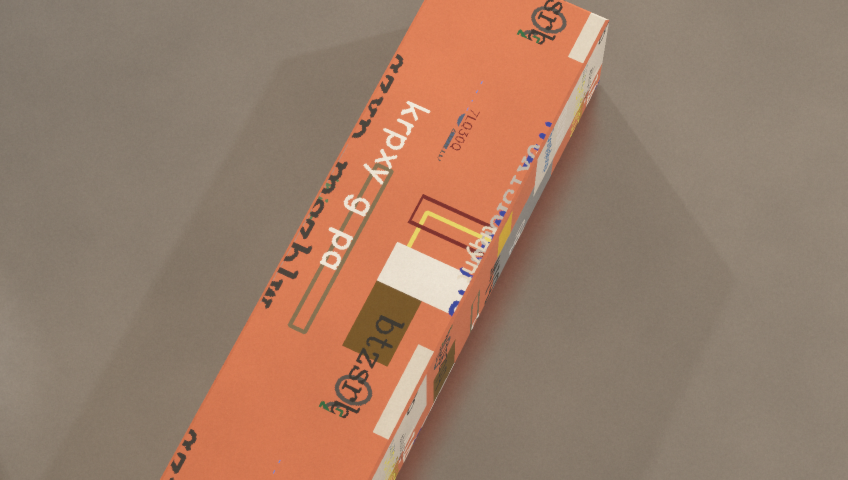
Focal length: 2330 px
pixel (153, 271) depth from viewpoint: 25.0 inches
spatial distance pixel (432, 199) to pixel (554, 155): 1.9 inches
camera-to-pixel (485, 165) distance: 23.7 inches
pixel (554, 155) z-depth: 24.9 inches
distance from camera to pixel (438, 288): 23.2 inches
